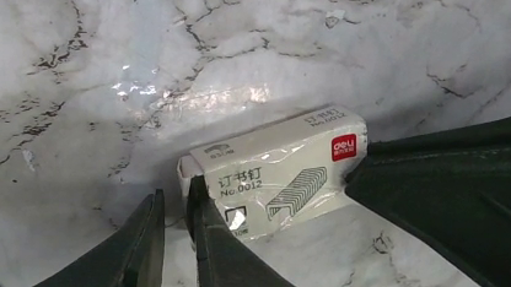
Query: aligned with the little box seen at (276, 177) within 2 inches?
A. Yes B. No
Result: A. Yes
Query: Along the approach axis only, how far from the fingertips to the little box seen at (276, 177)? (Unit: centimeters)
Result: 0.6 centimeters
